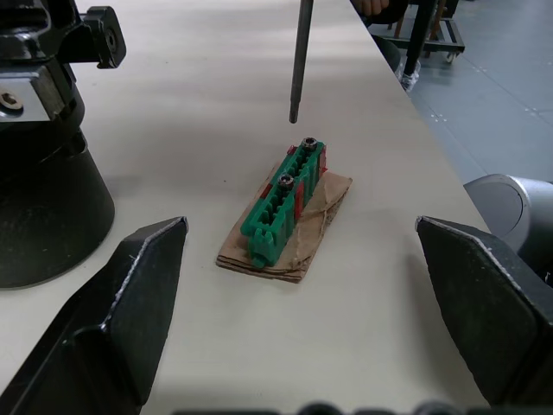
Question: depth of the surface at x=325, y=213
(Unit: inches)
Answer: 4.5 in.

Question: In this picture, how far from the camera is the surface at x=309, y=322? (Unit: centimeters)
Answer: 9.1 cm.

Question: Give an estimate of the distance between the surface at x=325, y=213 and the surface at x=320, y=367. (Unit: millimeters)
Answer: 48 mm.

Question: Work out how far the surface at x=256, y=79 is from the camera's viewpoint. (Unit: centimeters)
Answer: 18.8 cm.

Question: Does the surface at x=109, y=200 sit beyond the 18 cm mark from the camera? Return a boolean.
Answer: False

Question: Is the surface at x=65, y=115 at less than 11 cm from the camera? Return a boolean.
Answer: True

